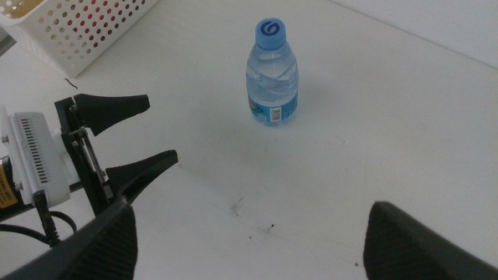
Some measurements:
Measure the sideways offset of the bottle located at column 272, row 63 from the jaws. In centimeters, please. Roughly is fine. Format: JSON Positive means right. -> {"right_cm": 4}
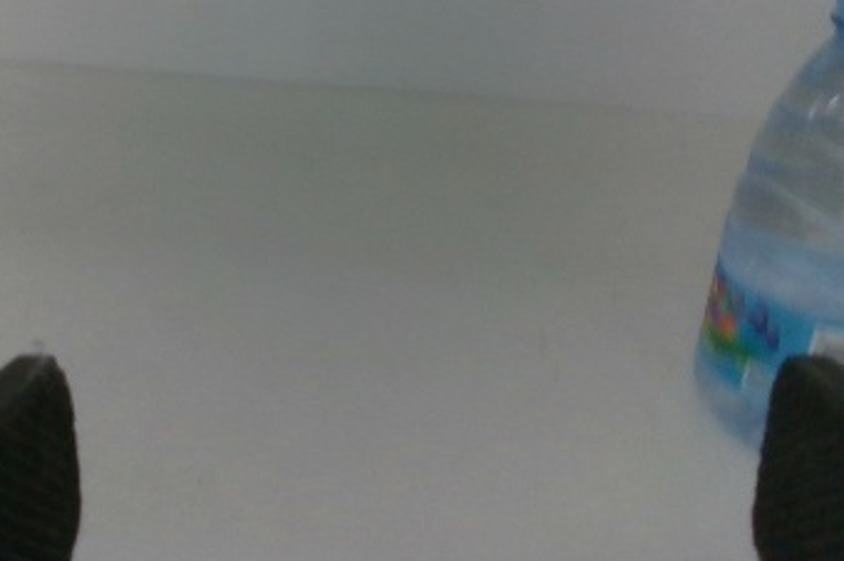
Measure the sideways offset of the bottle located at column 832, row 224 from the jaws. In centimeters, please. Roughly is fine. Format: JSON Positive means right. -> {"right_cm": 14}
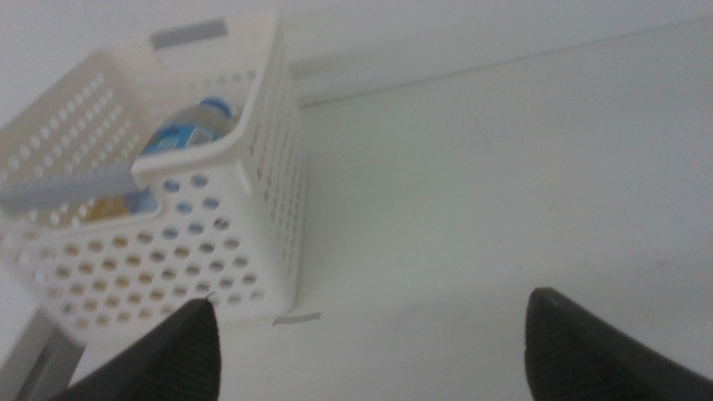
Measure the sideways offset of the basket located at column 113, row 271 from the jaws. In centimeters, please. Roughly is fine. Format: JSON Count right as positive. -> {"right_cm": -15}
